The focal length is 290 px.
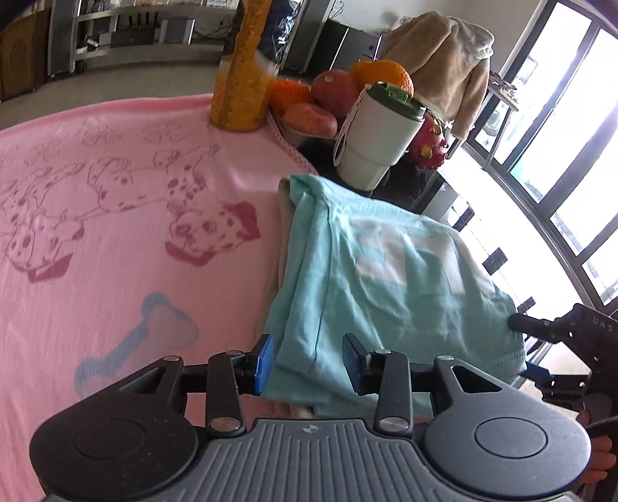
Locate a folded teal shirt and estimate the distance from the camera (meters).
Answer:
(386, 278), 0.223 meters

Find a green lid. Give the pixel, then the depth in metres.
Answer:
(396, 100), 0.296 metres

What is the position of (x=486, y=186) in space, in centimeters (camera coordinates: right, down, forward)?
(140.1, -69.4, 191.7)

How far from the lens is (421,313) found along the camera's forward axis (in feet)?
0.700

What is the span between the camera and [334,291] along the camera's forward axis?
20.9cm

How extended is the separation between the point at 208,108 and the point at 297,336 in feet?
1.402

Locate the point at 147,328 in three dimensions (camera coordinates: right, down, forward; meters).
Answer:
(-0.122, 0.041, 0.189)

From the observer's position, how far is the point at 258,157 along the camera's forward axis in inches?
14.37

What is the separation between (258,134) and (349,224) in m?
0.255

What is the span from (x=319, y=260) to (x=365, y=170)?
219 mm

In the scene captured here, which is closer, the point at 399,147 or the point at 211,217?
the point at 211,217

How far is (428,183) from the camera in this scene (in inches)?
20.56

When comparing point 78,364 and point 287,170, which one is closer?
point 78,364

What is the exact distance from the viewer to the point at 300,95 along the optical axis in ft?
1.313

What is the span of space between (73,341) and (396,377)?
218 millimetres

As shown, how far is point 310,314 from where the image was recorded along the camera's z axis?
193mm

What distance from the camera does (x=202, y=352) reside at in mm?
194

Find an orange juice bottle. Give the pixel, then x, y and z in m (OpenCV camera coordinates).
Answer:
(243, 73), at (-0.091, -0.274, 0.319)

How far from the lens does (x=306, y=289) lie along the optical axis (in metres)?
0.203

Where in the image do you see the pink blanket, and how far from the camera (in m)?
(116, 216), 0.236 m

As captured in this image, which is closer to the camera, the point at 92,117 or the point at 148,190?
the point at 148,190
